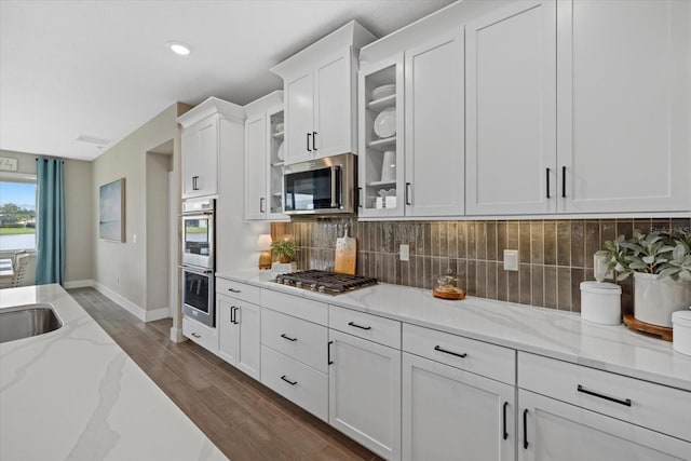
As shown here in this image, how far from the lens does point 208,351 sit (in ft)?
10.7

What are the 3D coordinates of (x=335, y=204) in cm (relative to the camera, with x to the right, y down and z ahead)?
(-7, -18, 218)

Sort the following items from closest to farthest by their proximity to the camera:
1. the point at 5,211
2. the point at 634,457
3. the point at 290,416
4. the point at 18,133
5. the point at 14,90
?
the point at 634,457, the point at 290,416, the point at 14,90, the point at 18,133, the point at 5,211

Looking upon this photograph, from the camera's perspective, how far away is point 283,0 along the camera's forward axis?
190 cm

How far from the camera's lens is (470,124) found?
5.52 feet

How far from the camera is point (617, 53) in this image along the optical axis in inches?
50.9

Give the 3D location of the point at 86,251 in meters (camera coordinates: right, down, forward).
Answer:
(-5.26, 0.42, 6.51)

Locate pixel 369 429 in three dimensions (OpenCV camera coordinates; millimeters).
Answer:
(133, 1091, 1758)

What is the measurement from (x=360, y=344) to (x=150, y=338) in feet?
10.1

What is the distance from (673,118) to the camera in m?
1.18

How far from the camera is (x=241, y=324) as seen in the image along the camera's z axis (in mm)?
2676

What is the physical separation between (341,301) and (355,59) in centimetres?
160

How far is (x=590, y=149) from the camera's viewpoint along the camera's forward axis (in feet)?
4.44

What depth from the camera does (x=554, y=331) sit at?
135 cm

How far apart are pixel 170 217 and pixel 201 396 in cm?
279

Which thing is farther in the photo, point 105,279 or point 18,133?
point 105,279

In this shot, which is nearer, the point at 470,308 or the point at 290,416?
the point at 470,308

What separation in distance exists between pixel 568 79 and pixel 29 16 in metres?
3.13

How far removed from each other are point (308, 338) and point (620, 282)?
1713 millimetres

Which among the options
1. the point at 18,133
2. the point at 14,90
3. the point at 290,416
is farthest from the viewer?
the point at 18,133

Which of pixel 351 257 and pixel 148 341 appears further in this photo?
pixel 148 341

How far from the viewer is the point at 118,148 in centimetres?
514

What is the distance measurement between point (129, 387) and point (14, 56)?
3208 mm
